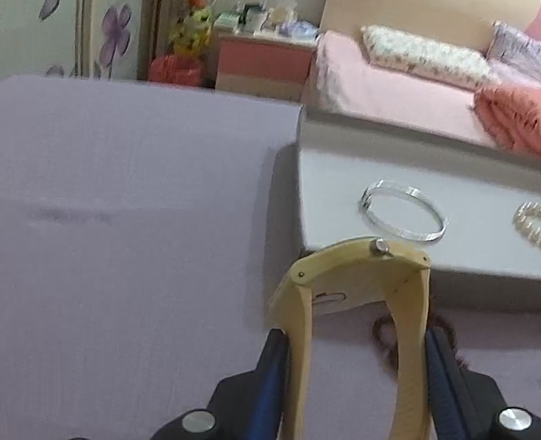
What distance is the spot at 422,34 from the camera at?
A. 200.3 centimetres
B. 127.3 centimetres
A
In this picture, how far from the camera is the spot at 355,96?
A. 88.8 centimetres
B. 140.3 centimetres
B
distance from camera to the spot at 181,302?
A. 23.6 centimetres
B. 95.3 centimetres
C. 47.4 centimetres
A
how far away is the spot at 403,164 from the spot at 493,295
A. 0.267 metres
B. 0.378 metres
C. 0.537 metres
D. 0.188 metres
D
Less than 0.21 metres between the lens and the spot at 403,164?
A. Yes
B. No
B
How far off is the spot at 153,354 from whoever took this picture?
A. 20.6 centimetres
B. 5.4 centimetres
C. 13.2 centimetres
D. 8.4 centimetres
A
